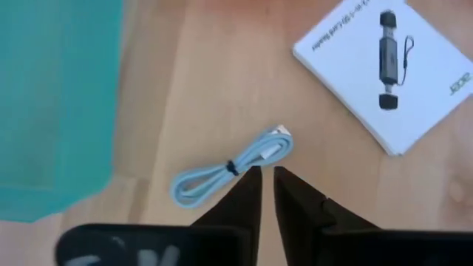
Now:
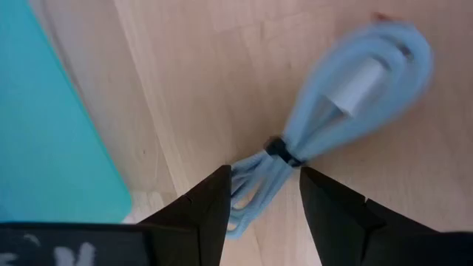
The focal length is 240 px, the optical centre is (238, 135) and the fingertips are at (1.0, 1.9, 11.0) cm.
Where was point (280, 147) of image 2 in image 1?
[231, 166]
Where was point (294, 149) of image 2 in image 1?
[239, 168]
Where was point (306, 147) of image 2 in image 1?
[244, 167]
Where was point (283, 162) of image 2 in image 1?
[231, 173]
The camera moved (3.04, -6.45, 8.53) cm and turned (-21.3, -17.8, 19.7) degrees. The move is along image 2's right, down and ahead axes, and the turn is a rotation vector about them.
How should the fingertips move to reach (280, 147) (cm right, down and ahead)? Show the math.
Match in image 1: (231, 166)
Lens distortion: small
With the camera's turn undone = (231, 166) rotated by (21.3, 17.8, -19.7) degrees = (303, 63)
Parallax in y = 63 - 147 = -84 px
Pixels from centre = 63 - 135 = -72 px
Depth = (focal length * move down - pixels from centre * move ahead) / parallax = (240 * (-6.45) - (-72) * 8.53) / (-84) = (-1548 - (-614.16)) / (-84) = -933.84 / (-84) = 11.1 cm
Right of the camera = (x - centre x) * depth / focal length = (280 - 238) * 11.1 / 240 = 1.9 cm
Down from the camera = (y - centre y) * depth / focal length = (147 - 135) * 11.1 / 240 = 0.6 cm
Offset = (right, down, depth) - fingertips = (1.9, 0.6, 11.1) - (1.0, 1.9, 11.0) = (0.9, -1.3, 0.1) cm
If I closed now, would that point be between the fingertips? maybe
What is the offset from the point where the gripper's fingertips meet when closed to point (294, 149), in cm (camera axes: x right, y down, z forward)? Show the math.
Match in image 1: (239, 168)
Lens distortion: small
With the camera's turn undone = (239, 168) rotated by (21.3, 17.8, -19.7) degrees = (312, 62)
Parallax in y = 62 - 149 = -87 px
Pixels from centre = 62 - 135 = -73 px
Depth = (focal length * move down - pixels from centre * move ahead) / parallax = (240 * (-6.45) - (-73) * 8.53) / (-87) = (-1548 - (-622.69)) / (-87) = -925.31 / (-87) = 10.6 cm
Right of the camera = (x - centre x) * depth / focal length = (294 - 238) * 10.6 / 240 = 2.5 cm
Down from the camera = (y - centre y) * depth / focal length = (149 - 135) * 10.6 / 240 = 0.6 cm
Offset = (right, down, depth) - fingertips = (2.5, 0.6, 10.6) - (1.0, 1.9, 11.0) = (1.5, -1.3, -0.4) cm
If I closed now, would that point be between the fingertips? maybe
